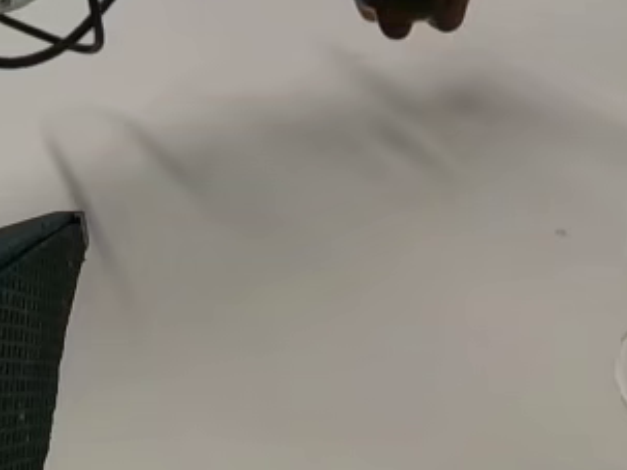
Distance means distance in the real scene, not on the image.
<question>Any idea how far pixel x=512, y=79 is from pixel x=143, y=208?</question>
<answer>21.6 centimetres.</answer>
<question>Can you measure pixel x=50, y=199 to pixel x=383, y=11?</question>
<answer>19.3 centimetres.</answer>
<question>camera to pixel x=226, y=193 distance pls</question>
<answer>38.9 centimetres.</answer>
<question>How much distance separates the camera from pixel x=143, y=208?</question>
<answer>38.5 centimetres.</answer>
<question>What distance is pixel x=56, y=373 from the camera at?</question>
<answer>9.0 centimetres.</answer>
<question>Quick one: depth of pixel x=383, y=11?</question>
<answer>41.1 centimetres.</answer>
<question>What depth would a depth sensor at the camera report for pixel x=512, y=79?</question>
<answer>45.3 centimetres.</answer>
<question>please estimate depth for pixel x=201, y=185</question>
<answer>39.7 centimetres.</answer>
